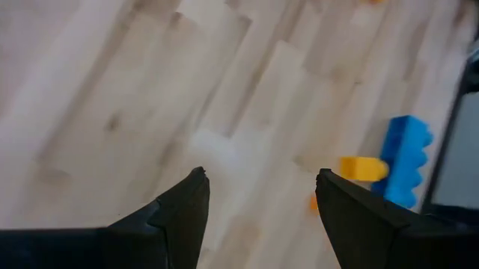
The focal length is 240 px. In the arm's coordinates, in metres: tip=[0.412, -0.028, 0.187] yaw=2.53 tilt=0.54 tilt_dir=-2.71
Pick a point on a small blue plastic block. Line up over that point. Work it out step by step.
Small blue plastic block: at (408, 135)
Going straight down, the gripper lands at: (205, 169)
Gap right in the image ~ 0.281 m
Gap up in the image ~ 0.045 m
Image right, in the arm's axes = (cos(yaw), sin(yaw)) = (cos(2.53), sin(2.53)) = (-0.819, 0.574)
Image up, in the arm's axes = (-sin(yaw), cos(yaw)) = (-0.574, -0.819)
Move = gap right * image right + gap up * image up = 0.281 * (-0.819, 0.574) + 0.045 * (-0.574, -0.819) = (-0.256, 0.124) m
Target = tip + move = (0.412, -0.028) + (-0.256, 0.124) = (0.156, 0.096) m
Distance to move = sqrt((-0.256)**2 + 0.124**2) = 0.284 m
Lined up already (within 0.02 m)? 0.284 >= 0.02, so no
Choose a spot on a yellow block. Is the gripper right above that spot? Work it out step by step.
Yellow block: at (360, 168)
Going straight down, the gripper lands at: (205, 169)
Gap right in the image ~ 0.195 m
Gap up in the image ~ 0.000 m
Image right, in the arm's axes = (cos(yaw), sin(yaw)) = (cos(2.53), sin(2.53)) = (-0.819, 0.574)
Image up, in the arm's axes = (-sin(yaw), cos(yaw)) = (-0.574, -0.819)
Move = gap right * image right + gap up * image up = 0.195 * (-0.819, 0.574) + 0.000 * (-0.574, -0.819) = (-0.160, 0.112) m
Target = tip + move = (0.412, -0.028) + (-0.160, 0.112) = (0.252, 0.084) m
Distance to move = sqrt((-0.160)**2 + 0.112**2) = 0.195 m
Lined up (within 0.02 m)? 0.195 >= 0.02, so no
